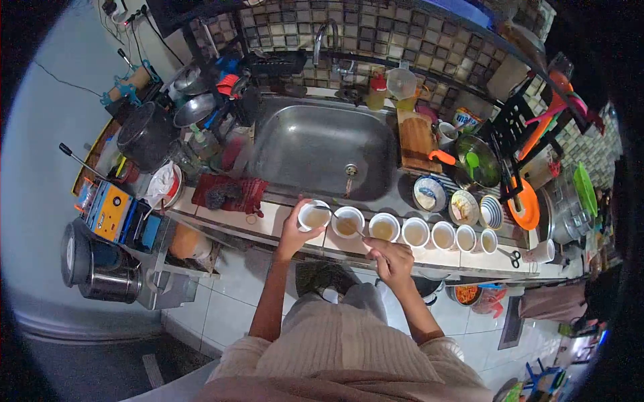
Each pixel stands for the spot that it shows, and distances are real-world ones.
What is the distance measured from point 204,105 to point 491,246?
0.997m

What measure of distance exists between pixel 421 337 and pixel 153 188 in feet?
2.684

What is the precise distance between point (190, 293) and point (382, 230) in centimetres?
135.6

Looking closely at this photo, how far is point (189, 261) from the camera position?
1.170 meters

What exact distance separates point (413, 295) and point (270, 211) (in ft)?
1.334

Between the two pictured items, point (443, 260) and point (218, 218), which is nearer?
point (443, 260)

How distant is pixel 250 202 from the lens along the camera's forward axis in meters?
0.549

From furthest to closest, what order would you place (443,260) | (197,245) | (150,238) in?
(197,245) > (150,238) > (443,260)

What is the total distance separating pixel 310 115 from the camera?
79.6cm

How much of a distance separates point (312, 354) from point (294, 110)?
31.86 inches

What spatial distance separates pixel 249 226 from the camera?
1.766ft

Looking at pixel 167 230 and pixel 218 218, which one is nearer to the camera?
pixel 218 218

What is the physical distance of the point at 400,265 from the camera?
0.287 metres

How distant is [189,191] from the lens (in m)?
0.603

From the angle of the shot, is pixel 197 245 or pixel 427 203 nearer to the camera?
pixel 427 203

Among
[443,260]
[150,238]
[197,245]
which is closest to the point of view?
[443,260]

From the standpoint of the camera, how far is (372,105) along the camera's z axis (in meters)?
0.674

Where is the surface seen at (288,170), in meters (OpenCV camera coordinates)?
(-0.094, -0.138, 0.766)

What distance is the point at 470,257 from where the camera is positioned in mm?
455

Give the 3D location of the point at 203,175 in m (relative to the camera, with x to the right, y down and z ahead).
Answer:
(-0.335, -0.097, 0.559)

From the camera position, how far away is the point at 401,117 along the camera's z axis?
0.593 metres

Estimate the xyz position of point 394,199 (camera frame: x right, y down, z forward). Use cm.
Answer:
(23.3, -2.3, 56.3)

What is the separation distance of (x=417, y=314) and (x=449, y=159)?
36.6 cm
